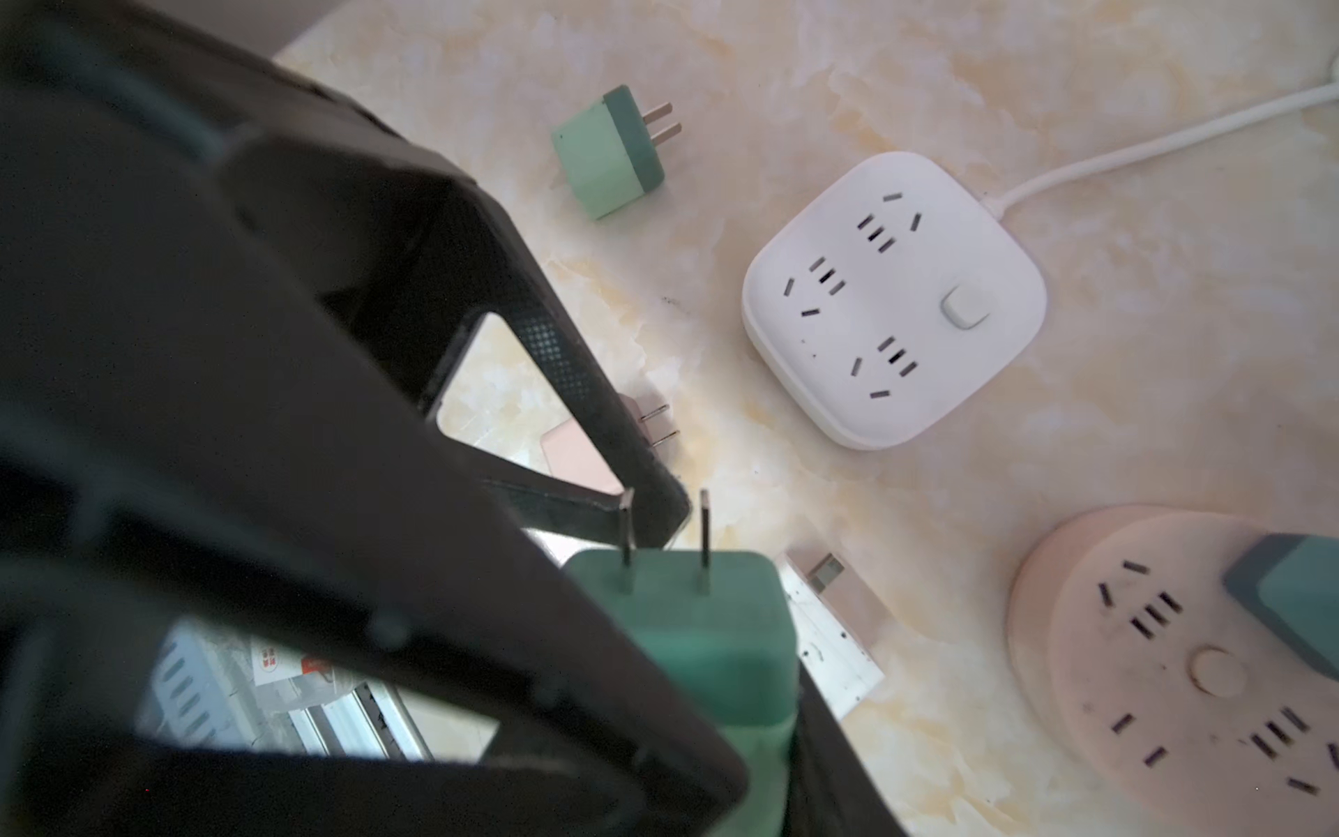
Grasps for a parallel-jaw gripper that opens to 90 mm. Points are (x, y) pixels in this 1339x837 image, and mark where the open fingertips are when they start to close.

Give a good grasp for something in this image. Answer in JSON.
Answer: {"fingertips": [[559, 199], [670, 132]]}

